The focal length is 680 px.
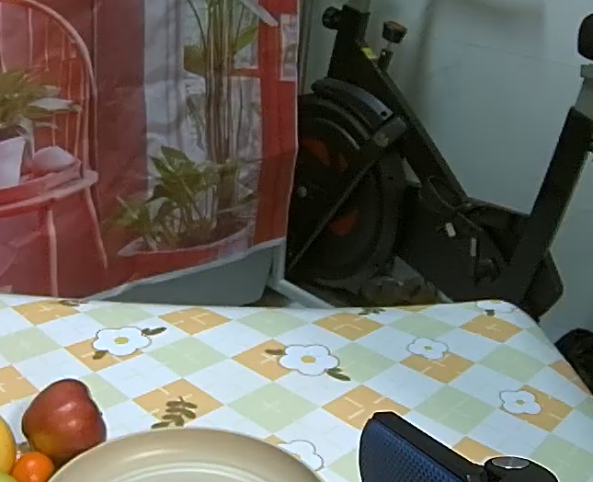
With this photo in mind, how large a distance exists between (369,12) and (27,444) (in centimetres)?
127.7

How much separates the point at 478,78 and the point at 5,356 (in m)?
1.326

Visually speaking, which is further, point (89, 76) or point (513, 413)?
point (89, 76)

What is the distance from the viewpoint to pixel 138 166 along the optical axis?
1.286 meters

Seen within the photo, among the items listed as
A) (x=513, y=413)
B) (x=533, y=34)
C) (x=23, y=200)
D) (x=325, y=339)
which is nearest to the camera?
(x=513, y=413)

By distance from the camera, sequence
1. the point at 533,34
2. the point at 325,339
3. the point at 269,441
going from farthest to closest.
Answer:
the point at 533,34 > the point at 325,339 > the point at 269,441

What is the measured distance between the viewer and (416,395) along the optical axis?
59.1 cm

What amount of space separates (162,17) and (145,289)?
1.802 ft

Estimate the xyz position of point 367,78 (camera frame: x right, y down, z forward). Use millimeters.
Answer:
(165, -356, 1497)

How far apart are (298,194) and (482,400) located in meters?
1.143

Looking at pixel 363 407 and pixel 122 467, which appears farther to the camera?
pixel 363 407

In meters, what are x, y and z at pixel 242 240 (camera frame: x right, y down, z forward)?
(-0.122, -0.001, 1.539)

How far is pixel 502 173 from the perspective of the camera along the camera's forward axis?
5.247ft

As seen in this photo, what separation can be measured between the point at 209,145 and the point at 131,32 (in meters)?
0.302

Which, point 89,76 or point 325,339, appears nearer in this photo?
point 325,339

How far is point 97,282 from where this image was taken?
4.267 ft

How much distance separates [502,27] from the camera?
1.515 m

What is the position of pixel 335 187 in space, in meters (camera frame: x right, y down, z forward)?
(0.091, -0.124, 1.598)

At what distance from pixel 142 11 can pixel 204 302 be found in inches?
25.76

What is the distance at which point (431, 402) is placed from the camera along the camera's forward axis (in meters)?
0.582

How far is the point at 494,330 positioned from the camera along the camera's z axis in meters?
0.711

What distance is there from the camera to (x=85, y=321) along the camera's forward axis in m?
0.670

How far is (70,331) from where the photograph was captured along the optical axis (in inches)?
25.43
